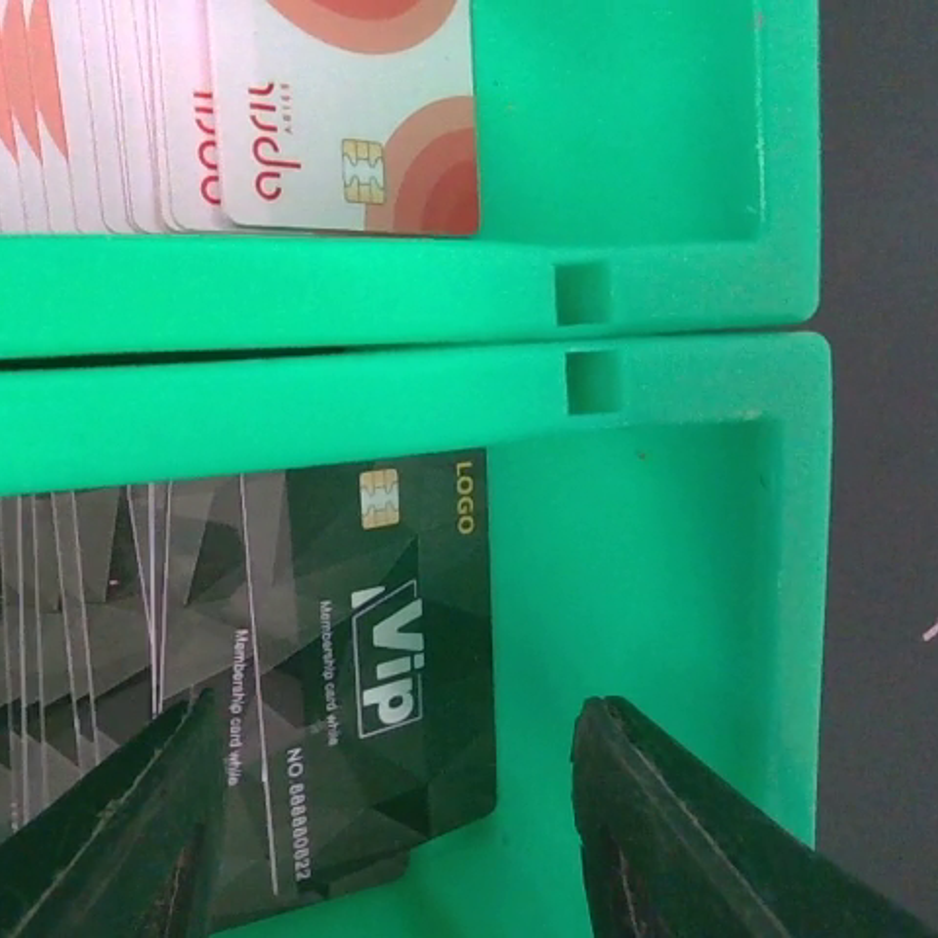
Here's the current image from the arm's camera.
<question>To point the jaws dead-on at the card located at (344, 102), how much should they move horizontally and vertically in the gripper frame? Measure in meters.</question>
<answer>Left 0.010m, up 0.072m.</answer>
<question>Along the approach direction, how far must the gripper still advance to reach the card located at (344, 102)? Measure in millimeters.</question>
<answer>About 76mm.</answer>
